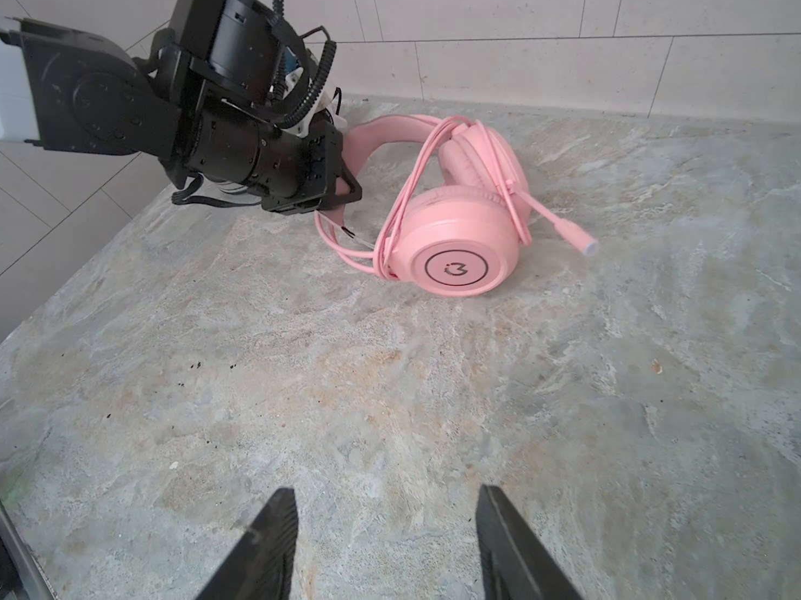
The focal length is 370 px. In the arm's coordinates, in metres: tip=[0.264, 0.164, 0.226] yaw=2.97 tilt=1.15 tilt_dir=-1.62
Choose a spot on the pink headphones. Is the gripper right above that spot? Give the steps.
Pink headphones: pixel (458, 256)
Where the gripper would land: (459, 572)
Error right in the image ≈ 0.033 m
Error up in the image ≈ 0.194 m
Image right, in the arm's axes = (cos(yaw), sin(yaw)) = (cos(2.97), sin(2.97)) = (-0.985, 0.171)
Image up, in the arm's axes = (-sin(yaw), cos(yaw)) = (-0.171, -0.985)
Move = error right × image right + error up × image up = 0.033 × (-0.985, 0.171) + 0.194 × (-0.171, -0.985) = (-0.066, -0.185) m
Goal = tip + move = (0.264, 0.164) + (-0.066, -0.185) = (0.198, -0.021) m
Distance to move = √((-0.066)² + (-0.185)²) = 0.196 m
Lined up (within 0.02 m)? 0.196 ≥ 0.02, so no
